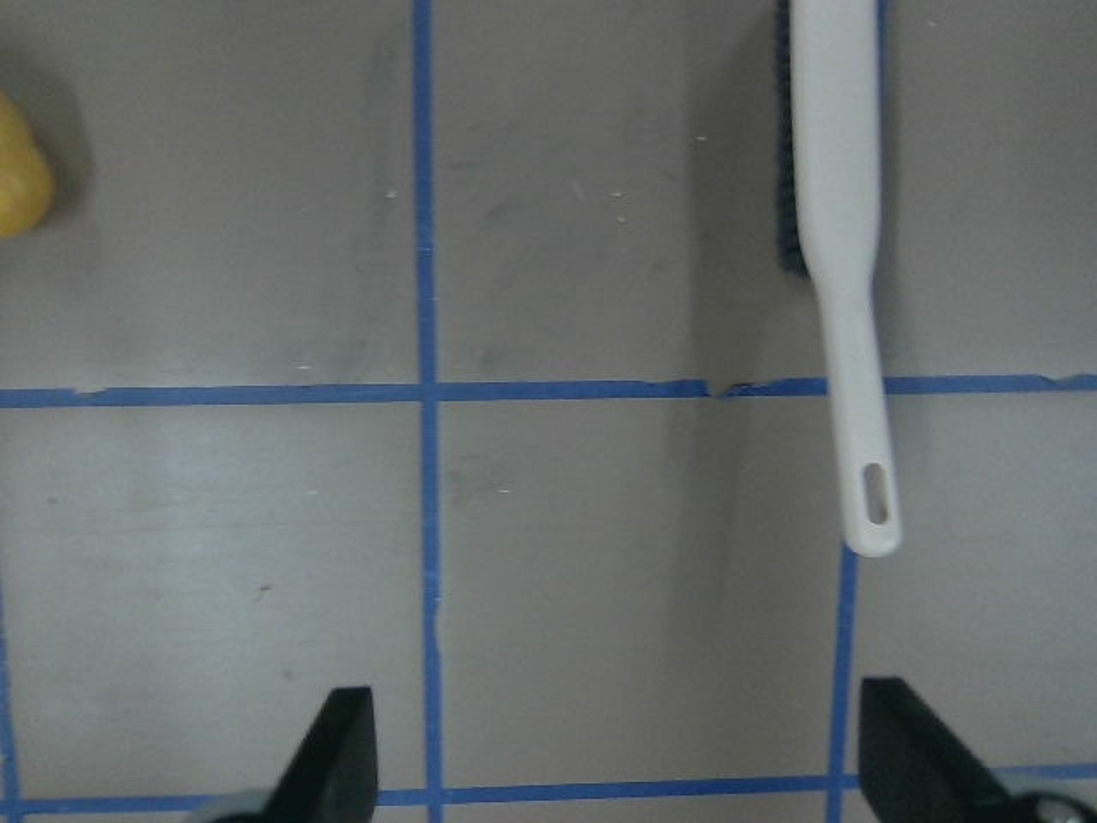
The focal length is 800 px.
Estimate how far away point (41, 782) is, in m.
0.457
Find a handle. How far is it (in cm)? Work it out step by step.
Position in the image: (859, 415)
Endpoints: (846, 291), (875, 556)
Apparent span = sqrt((875 - 846)**2 + (556 - 291)**2) = 267 px
Physical span ~ 12.5 cm
Distance = focal length * physical span / apparent span = 800 * 12.5 / 267 = 37.5 cm
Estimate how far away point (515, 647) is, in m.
0.455
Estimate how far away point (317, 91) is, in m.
0.410
